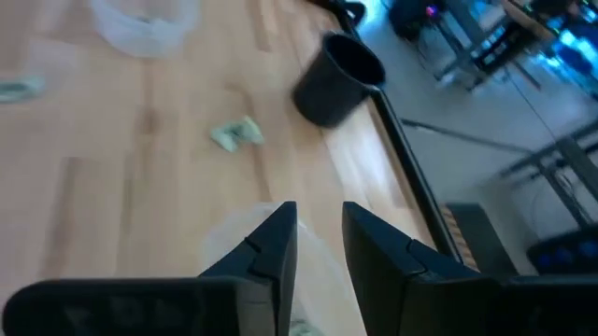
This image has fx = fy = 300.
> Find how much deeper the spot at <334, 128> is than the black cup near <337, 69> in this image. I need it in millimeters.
79 millimeters.
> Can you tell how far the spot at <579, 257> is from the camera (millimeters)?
1882 millimeters.
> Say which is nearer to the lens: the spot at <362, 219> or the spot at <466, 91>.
The spot at <362, 219>.
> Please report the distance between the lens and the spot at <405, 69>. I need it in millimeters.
2922 millimeters.
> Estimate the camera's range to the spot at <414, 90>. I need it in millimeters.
2783 millimeters.
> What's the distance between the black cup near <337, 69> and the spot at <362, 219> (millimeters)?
283 millimeters.
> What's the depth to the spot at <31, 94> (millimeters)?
249 millimeters.
